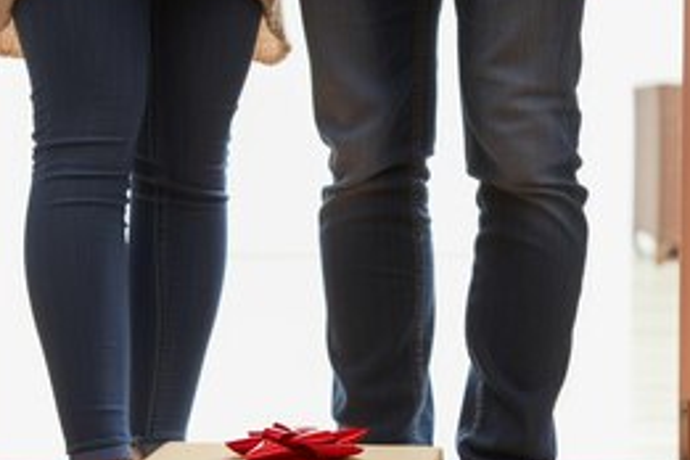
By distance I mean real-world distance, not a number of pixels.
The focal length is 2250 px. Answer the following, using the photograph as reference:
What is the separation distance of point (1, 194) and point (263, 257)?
4.15 ft

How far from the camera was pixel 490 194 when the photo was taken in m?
2.04

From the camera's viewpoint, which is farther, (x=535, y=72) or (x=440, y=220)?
(x=440, y=220)

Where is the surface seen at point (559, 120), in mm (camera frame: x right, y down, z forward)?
(190, -97, 2003)

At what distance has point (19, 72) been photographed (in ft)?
27.8

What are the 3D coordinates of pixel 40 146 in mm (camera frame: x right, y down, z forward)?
(-275, -75, 2044)

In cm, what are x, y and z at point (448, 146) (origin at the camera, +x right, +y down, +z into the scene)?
(37, -30, 819)

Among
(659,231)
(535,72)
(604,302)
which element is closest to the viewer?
(535,72)

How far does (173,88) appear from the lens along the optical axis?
2.13 m

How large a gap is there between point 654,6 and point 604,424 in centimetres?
480

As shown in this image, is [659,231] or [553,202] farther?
[659,231]

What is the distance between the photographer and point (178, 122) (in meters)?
2.14

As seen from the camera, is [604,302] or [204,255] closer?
[204,255]

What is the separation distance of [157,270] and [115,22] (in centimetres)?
26

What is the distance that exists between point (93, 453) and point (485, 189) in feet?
1.40

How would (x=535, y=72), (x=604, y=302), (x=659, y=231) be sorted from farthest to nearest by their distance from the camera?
(x=659, y=231) → (x=604, y=302) → (x=535, y=72)

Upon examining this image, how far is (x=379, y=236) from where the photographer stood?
2097 millimetres

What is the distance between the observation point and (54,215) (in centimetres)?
202

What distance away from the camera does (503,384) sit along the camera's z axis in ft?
6.68

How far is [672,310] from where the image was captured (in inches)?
220

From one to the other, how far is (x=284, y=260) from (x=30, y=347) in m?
2.48

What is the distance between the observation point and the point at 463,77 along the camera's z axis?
2.05 metres

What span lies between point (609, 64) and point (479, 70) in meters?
6.38
